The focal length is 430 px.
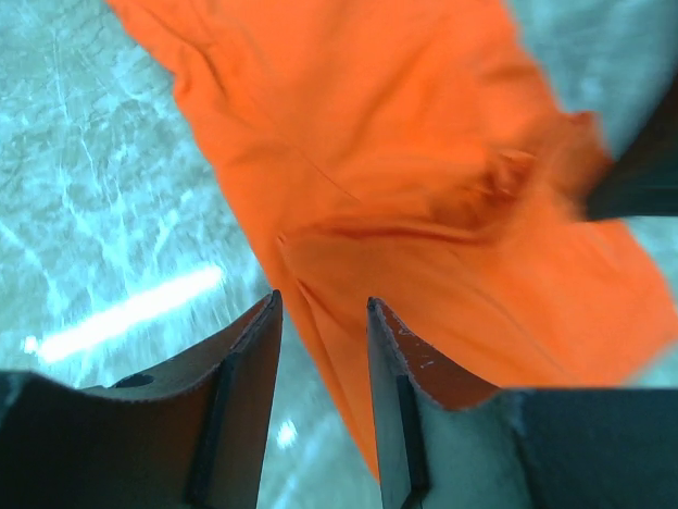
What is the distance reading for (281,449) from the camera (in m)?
0.258

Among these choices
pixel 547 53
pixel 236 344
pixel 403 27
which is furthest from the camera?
pixel 547 53

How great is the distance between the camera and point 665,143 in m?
0.186

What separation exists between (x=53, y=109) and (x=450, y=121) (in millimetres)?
235

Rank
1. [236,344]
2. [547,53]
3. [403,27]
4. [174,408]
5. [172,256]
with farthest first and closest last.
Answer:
[547,53], [403,27], [172,256], [236,344], [174,408]

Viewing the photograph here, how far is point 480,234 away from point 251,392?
0.670ft

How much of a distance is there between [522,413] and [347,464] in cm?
26.2

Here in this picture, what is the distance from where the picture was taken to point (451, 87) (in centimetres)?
27.4

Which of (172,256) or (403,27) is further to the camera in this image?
(403,27)

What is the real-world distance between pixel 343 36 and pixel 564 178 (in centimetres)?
16.9

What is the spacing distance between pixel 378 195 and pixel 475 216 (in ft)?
0.217

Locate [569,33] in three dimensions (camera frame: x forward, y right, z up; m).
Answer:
(0.314, 0.173, 0.165)

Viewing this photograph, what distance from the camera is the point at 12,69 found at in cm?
24.0

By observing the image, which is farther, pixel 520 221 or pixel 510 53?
pixel 510 53

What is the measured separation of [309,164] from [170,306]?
11.7cm

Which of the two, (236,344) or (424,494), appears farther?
(236,344)

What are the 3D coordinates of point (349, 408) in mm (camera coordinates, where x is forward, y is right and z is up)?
(260, 6, -94)

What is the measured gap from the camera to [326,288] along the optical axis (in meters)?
0.250

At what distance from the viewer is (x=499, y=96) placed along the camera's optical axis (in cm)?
28.9

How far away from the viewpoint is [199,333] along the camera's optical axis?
0.829 feet

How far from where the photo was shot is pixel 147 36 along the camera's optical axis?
0.789 feet

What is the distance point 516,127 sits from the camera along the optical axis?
0.290 m

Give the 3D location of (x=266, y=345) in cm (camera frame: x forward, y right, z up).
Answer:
(12.1, -2.0, -2.6)
